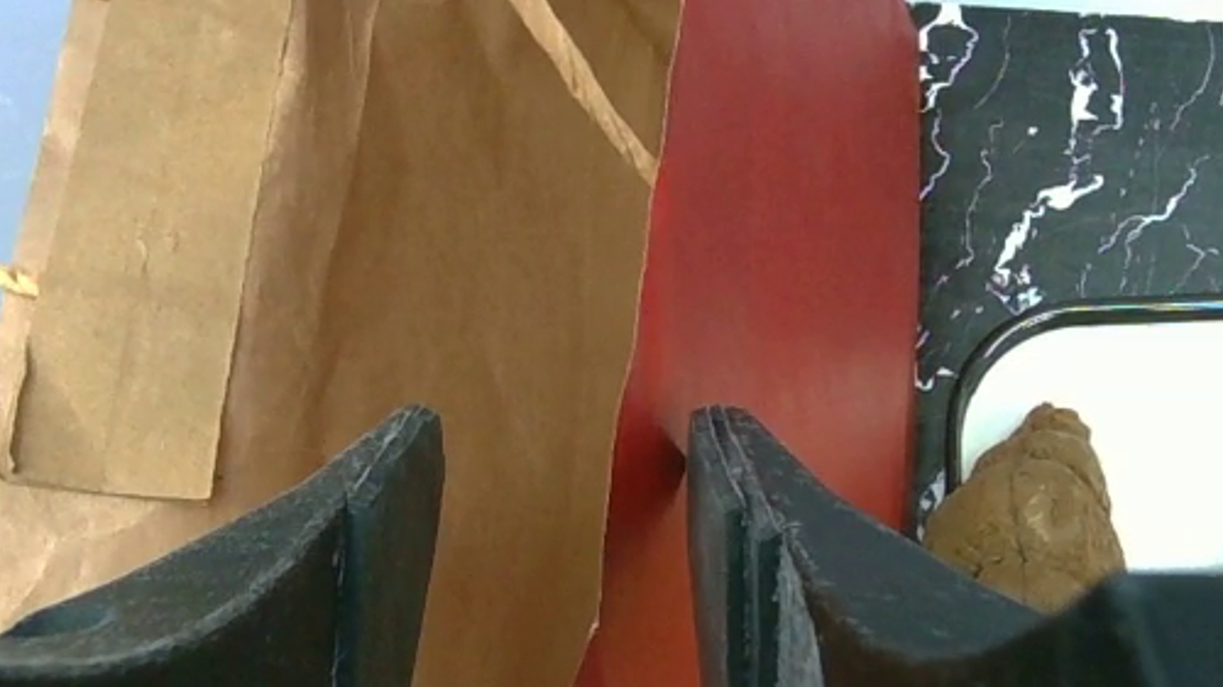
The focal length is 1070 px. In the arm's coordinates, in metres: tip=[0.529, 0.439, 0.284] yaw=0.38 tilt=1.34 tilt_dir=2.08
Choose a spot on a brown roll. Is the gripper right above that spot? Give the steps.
Brown roll: at (1026, 502)
Where the gripper would land: (925, 635)
Gap right in the image ≈ 0.044 m
Gap up in the image ≈ 0.026 m
Image right, in the arm's axes = (cos(yaw), sin(yaw)) = (cos(0.38), sin(0.38)) = (0.929, 0.371)
Image up, in the arm's axes = (-sin(yaw), cos(yaw)) = (-0.371, 0.929)
Move = gap right × image right + gap up × image up = 0.044 × (0.929, 0.371) + 0.026 × (-0.371, 0.929) = (0.031, 0.040) m
Goal = tip + move = (0.529, 0.439) + (0.031, 0.040) = (0.560, 0.479) m
Distance to move = √(0.031² + 0.040²) = 0.051 m
Lined up (within 0.02 m)? 0.051 ≥ 0.02, so no
